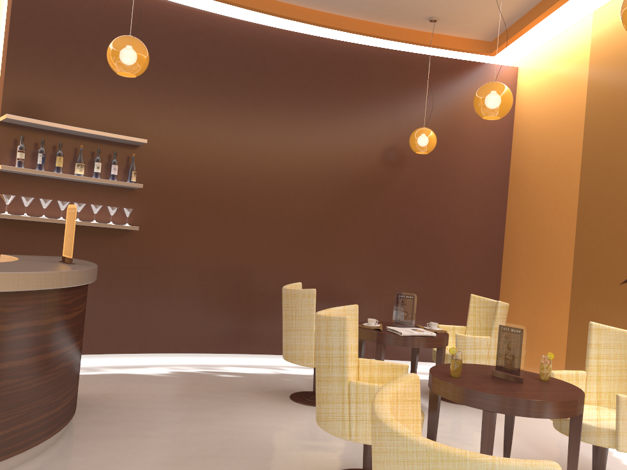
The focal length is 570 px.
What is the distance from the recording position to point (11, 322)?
2.99 m

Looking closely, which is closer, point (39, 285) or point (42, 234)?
point (39, 285)

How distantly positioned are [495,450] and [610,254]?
6.62ft

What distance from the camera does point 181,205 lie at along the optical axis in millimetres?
6038

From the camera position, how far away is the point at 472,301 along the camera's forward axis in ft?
19.5

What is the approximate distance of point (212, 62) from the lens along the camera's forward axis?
615 centimetres

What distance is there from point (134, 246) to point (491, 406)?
4045 mm

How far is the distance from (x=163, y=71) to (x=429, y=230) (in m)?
3.52

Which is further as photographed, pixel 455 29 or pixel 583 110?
pixel 455 29

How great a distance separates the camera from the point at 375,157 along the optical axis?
22.1 ft

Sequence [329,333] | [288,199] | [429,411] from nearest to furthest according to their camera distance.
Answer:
[329,333], [429,411], [288,199]

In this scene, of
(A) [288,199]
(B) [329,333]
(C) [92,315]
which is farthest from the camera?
(A) [288,199]

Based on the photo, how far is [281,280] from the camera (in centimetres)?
646

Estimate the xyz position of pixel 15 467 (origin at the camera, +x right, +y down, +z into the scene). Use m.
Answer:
(-1.65, 1.29, 3.14)

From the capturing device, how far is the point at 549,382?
11.2 feet

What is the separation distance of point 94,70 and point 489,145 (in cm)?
455

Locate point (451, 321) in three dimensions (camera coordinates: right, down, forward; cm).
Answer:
(167, 105, 687)

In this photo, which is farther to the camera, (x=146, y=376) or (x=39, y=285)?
(x=146, y=376)

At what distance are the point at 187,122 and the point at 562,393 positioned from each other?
14.7ft

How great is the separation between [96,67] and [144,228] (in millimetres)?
1654

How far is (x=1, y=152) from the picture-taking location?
5105 millimetres

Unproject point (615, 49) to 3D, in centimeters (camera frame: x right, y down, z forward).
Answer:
(271, -167, 510)

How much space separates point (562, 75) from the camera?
19.6ft
